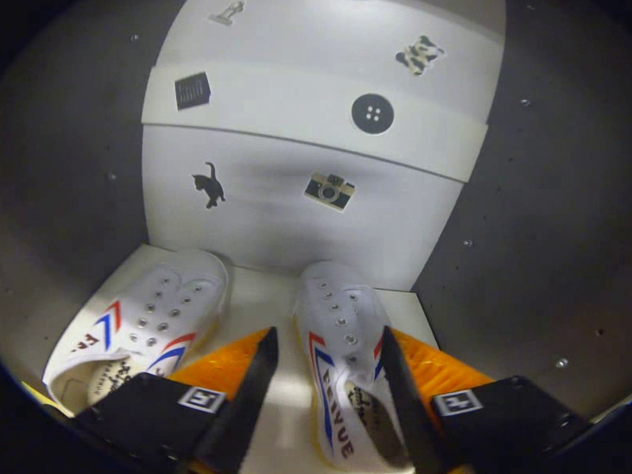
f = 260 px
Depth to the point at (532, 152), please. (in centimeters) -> 14
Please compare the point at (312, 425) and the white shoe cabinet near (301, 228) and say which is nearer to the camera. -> point at (312, 425)
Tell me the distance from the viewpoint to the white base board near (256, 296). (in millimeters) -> 254
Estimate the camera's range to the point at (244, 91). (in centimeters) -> 19
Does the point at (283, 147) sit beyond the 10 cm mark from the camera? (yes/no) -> yes
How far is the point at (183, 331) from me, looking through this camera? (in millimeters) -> 154
